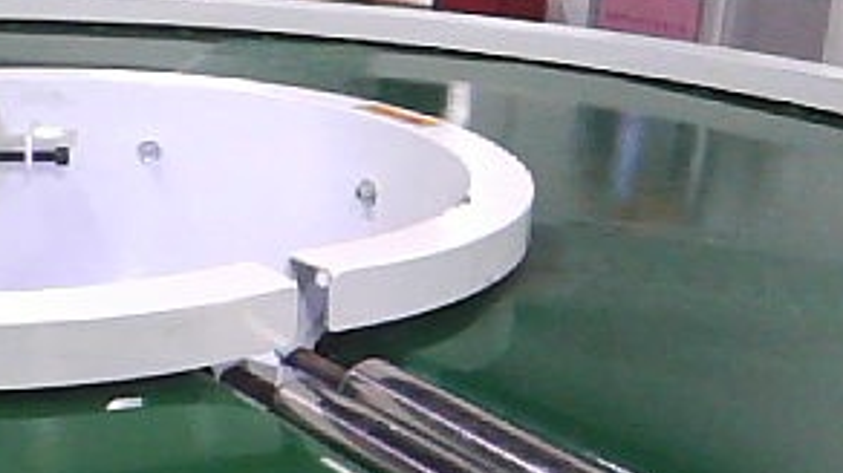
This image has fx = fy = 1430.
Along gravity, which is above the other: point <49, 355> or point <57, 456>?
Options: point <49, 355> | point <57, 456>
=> point <49, 355>
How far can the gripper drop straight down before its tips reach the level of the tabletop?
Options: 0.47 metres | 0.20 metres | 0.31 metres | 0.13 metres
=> 0.20 metres
